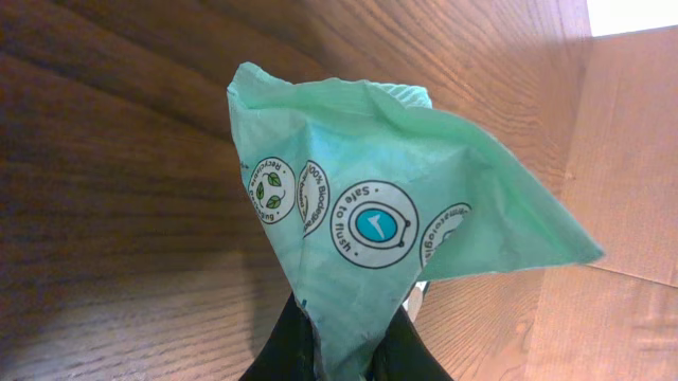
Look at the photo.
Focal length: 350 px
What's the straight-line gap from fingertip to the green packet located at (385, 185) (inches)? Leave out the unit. 1.8
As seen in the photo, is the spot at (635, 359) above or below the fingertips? below
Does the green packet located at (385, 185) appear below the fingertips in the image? no
